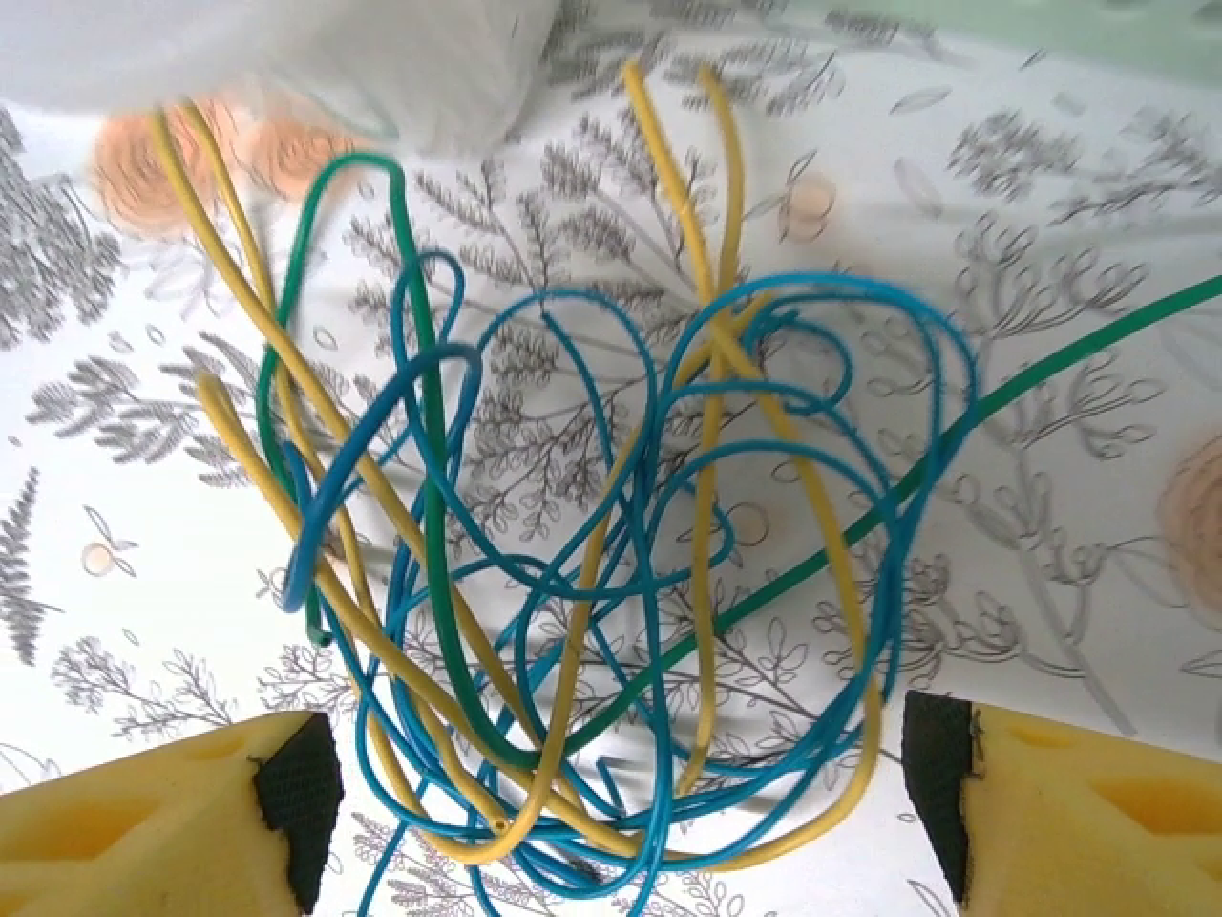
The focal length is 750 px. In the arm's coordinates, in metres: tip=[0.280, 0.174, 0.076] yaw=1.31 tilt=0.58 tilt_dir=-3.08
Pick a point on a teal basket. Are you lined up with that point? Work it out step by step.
Teal basket: at (1156, 37)
Where the gripper would land: (682, 665)
Gap right in the picture ≈ 0.093 m
Gap up in the picture ≈ 0.115 m
Picture right, in the arm's axes = (cos(yaw), sin(yaw)) = (cos(1.31), sin(1.31)) = (0.258, 0.966)
Picture up, in the arm's axes = (-sin(yaw), cos(yaw)) = (-0.966, 0.258)
Move = gap right * picture right + gap up * picture up = 0.093 * (0.258, 0.966) + 0.115 * (-0.966, 0.258) = (-0.087, 0.120) m
Target = tip + move = (0.280, 0.174) + (-0.087, 0.120) = (0.193, 0.294) m
Length of the move = sqrt((-0.087)^2 + 0.120^2) = 0.148 m
Lined up (within 0.02 m)? 0.148 >= 0.02, so no
